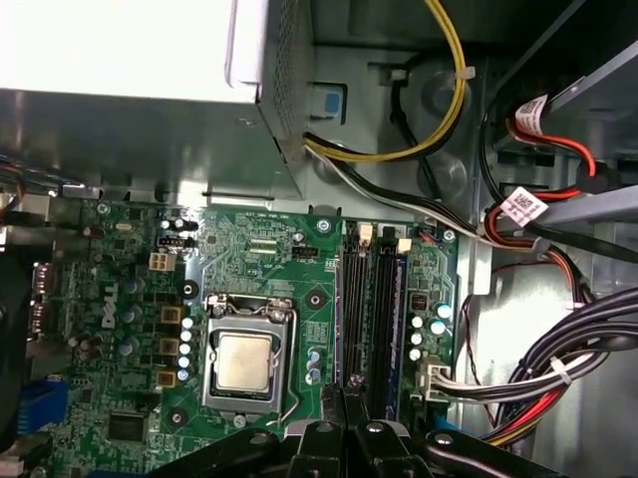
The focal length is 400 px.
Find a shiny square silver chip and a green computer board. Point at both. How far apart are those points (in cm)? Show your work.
Shiny square silver chip: pixel (242, 363), depth ≈ 22.4 cm
Green computer board: pixel (206, 323), depth ≈ 22.7 cm
Offset across the image ≈ 3.1 cm
Depth offset = 22.7 − 22.4 = 0.3 cm
Total distance = √(offset across the image² + depth offset²) = √(3.1² + 0.3²) = 3.1 cm
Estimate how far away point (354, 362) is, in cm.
22.3
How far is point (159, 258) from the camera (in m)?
0.224
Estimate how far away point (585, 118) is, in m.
0.176
